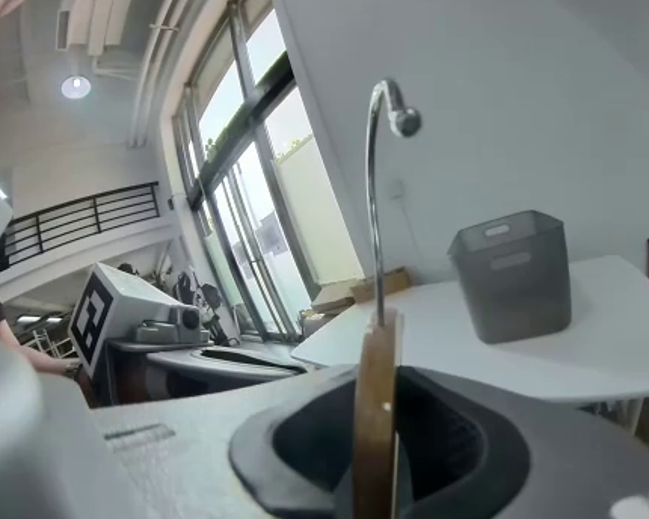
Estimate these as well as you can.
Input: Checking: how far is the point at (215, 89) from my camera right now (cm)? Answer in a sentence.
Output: Looking through the camera, the point at (215, 89) is about 292 cm away.
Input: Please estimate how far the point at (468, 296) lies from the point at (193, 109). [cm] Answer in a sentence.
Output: The direct distance between the point at (468, 296) and the point at (193, 109) works out to 493 cm.
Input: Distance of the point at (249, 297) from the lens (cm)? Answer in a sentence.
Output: The distance between the lens and the point at (249, 297) is 349 cm.
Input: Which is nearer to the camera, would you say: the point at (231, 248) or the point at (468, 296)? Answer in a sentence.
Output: Looking at the point at (231, 248) and the point at (468, 296), what sits nearer the lens is the point at (468, 296).
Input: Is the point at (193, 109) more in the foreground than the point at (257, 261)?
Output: No.
